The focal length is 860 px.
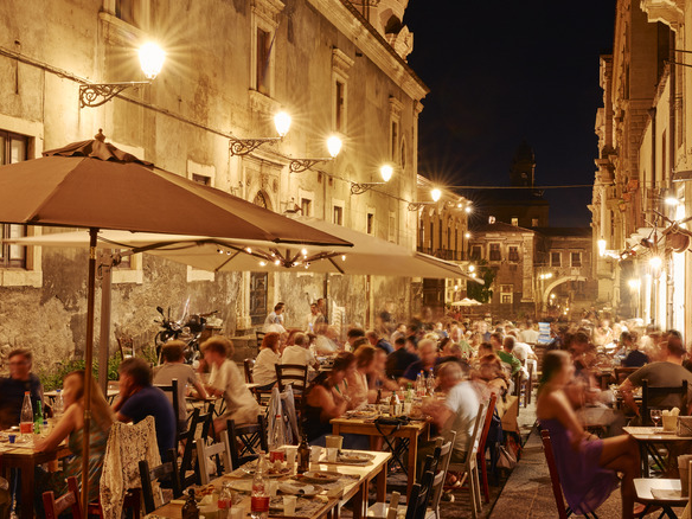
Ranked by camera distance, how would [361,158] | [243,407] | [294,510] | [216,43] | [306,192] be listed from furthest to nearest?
[361,158]
[306,192]
[216,43]
[243,407]
[294,510]

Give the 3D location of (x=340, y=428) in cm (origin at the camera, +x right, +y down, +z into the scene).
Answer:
(-5, 167, 850)

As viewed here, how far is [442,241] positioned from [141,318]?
3823 cm

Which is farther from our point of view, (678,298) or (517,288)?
(517,288)

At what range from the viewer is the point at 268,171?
20.4 m

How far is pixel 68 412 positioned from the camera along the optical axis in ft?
20.8

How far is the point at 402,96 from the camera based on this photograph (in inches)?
1367

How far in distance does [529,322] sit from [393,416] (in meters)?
15.2

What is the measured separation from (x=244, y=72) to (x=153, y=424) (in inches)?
560

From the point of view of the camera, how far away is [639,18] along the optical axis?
29.5 m

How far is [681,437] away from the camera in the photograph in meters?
7.36

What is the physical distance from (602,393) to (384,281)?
20008 millimetres

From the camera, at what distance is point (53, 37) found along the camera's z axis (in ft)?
40.3

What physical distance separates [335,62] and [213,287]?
10.6m

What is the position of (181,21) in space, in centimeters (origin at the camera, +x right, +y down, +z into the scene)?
(-307, -445, 1614)

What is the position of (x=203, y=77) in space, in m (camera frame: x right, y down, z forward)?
(-2.83, -3.60, 17.06)

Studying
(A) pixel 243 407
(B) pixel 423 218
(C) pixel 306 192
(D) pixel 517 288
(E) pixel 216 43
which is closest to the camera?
(A) pixel 243 407

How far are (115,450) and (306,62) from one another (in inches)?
745

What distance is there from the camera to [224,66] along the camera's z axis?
1809 cm

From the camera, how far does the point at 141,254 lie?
14351 mm

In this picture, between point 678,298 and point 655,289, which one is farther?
point 655,289

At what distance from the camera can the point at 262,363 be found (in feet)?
39.5

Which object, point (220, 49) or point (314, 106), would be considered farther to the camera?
point (314, 106)
